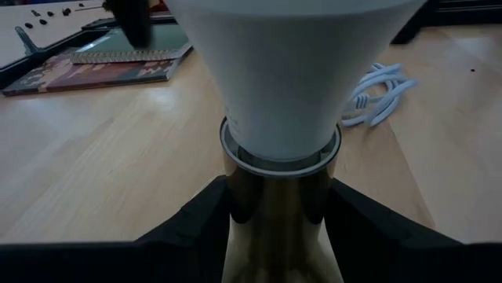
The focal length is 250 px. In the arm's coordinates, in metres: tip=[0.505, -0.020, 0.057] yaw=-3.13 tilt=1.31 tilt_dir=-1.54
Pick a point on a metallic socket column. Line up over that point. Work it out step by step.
Metallic socket column: pixel (279, 212)
Spot straight below the gripper: (277, 253)
Error right in the picture ≈ 0.000 m
Error up in the picture ≈ -0.022 m (as if seen from straight overhead; perspective puts the point's pixel above the landing spot)
Picture right, in the arm's axes = (cos(yaw), sin(yaw)) = (cos(-3.13), sin(-3.13)) = (-1.000, -0.012)
Picture up, in the arm's axes = (-sin(yaw), cos(yaw)) = (0.012, -1.000)
Move = error right · picture right + error up · picture up = 0.000 · (-1.000, -0.012) + (-0.022) · (0.012, -1.000) = (0.000, 0.022) m
New position = tip + move = (0.505, -0.020) + (0.000, 0.022) = (0.505, 0.002) m
Length of the move = √(0.000² + 0.022²) = 0.022 m
Lined up before the move (within 0.02 m)? 0.022 ≥ 0.02, so no
